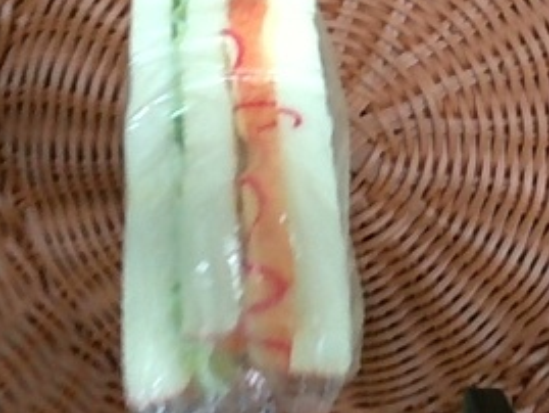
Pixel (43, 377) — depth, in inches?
It's 10.8 inches away.
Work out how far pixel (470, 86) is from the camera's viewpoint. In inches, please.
The camera is 10.2 inches from pixel (470, 86).
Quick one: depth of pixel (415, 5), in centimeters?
25.5 centimeters from the camera.
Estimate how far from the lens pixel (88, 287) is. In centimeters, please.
28.5 centimeters.
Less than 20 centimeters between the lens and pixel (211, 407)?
yep
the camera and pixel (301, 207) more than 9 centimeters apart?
yep
